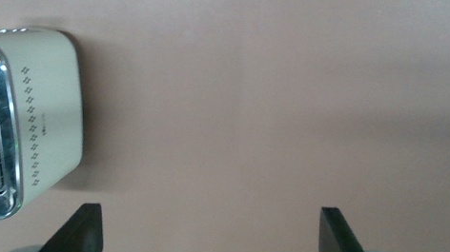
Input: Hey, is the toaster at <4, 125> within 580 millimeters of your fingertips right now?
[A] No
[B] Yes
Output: B
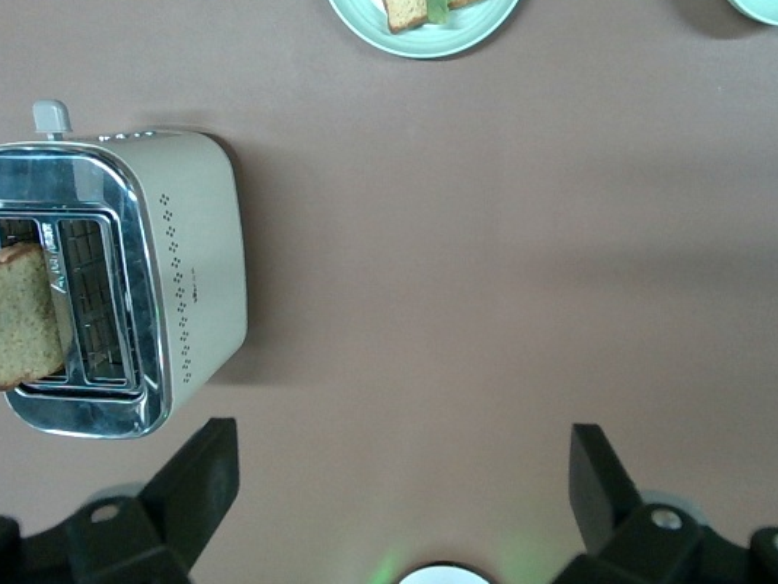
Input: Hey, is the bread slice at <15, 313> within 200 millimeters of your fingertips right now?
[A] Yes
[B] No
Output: B
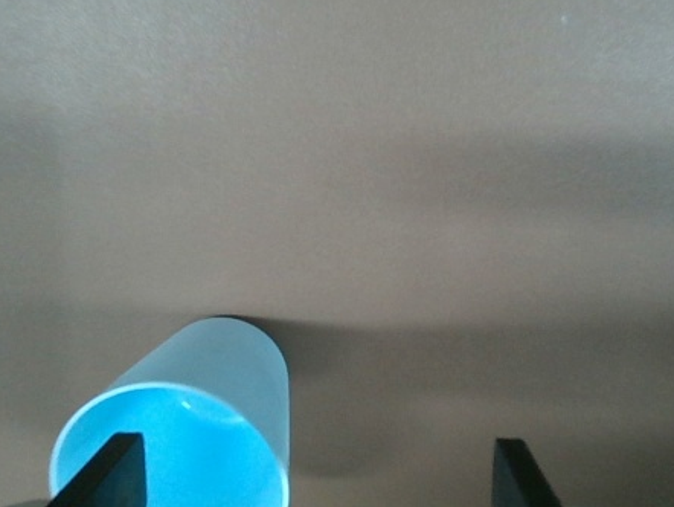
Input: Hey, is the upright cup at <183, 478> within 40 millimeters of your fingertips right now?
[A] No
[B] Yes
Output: A
